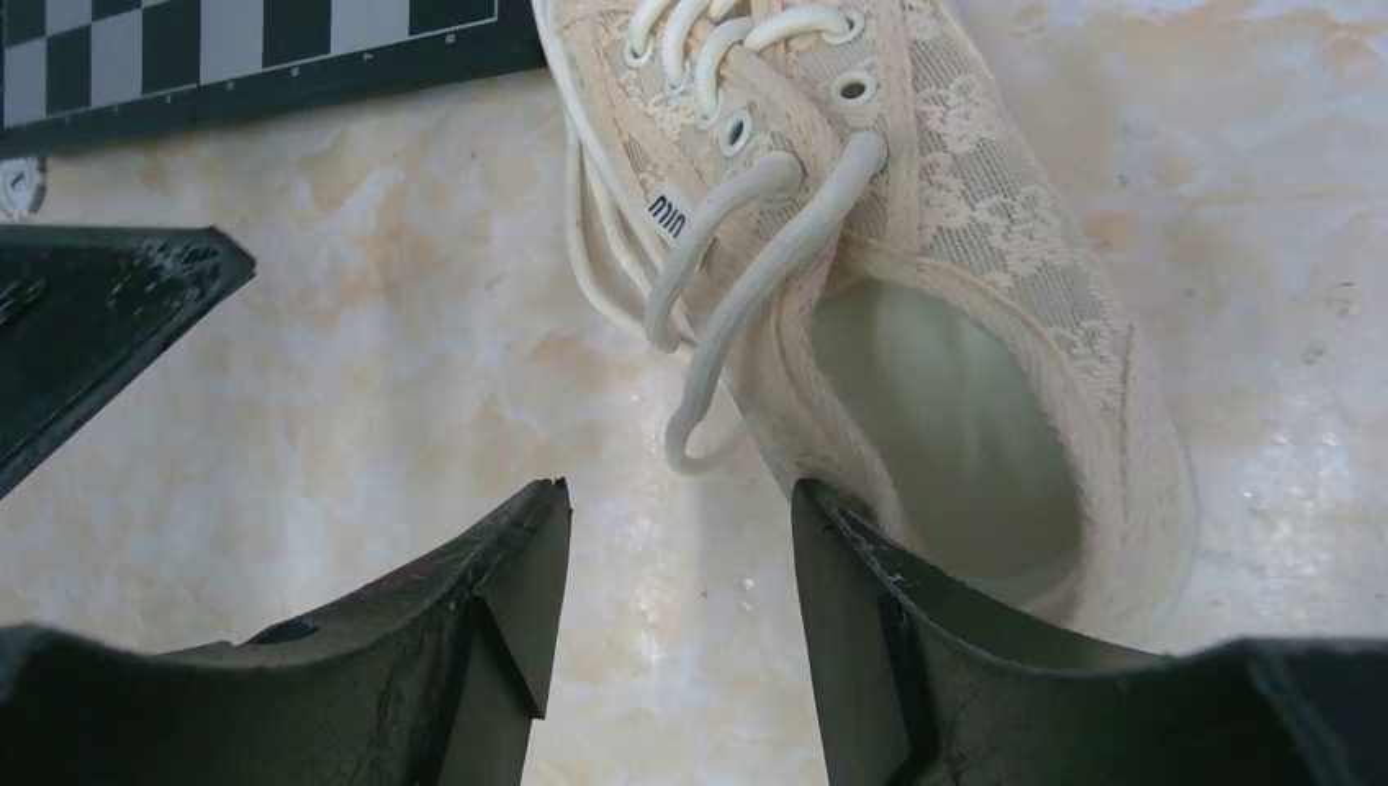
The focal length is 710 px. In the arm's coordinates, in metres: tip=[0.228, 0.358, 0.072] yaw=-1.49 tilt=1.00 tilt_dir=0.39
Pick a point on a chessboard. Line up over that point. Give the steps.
Chessboard: at (123, 69)
Going straight down, the gripper lands at: (767, 482)
Gap right in the image ≈ -0.266 m
Gap up in the image ≈ 0.165 m
Image right, in the arm's axes = (cos(yaw), sin(yaw)) = (cos(-1.49), sin(-1.49)) = (0.081, -0.997)
Image up, in the arm's axes = (-sin(yaw), cos(yaw)) = (0.997, 0.081)
Move = gap right × image right + gap up × image up = -0.266 × (0.081, -0.997) + 0.165 × (0.997, 0.081) = (0.143, 0.279) m
New position = tip + move = (0.228, 0.358) + (0.143, 0.279) = (0.371, 0.637) m
Distance to move = √(0.143² + 0.279²) = 0.314 m
Lined up before moving (within 0.02 m)? 0.314 ≥ 0.02, so no
